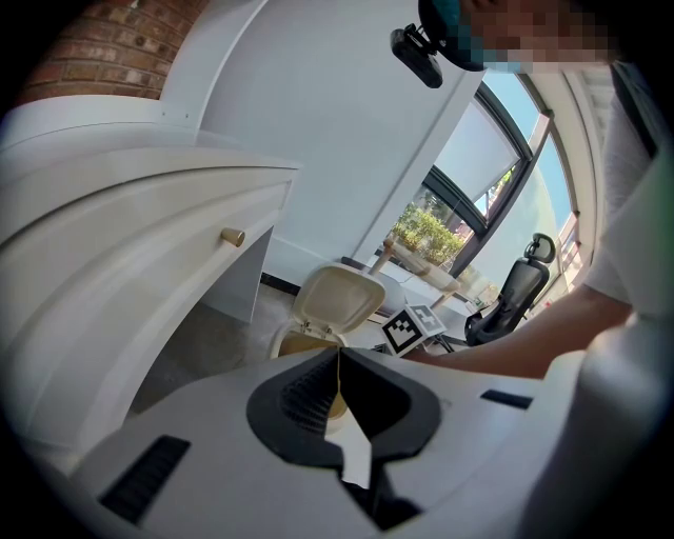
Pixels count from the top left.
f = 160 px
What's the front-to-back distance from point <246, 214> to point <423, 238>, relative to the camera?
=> 1001 mm
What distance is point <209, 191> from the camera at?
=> 106 mm
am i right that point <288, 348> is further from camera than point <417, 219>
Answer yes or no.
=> no
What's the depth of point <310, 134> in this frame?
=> 564 mm
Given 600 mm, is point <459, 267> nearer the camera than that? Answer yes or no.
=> no
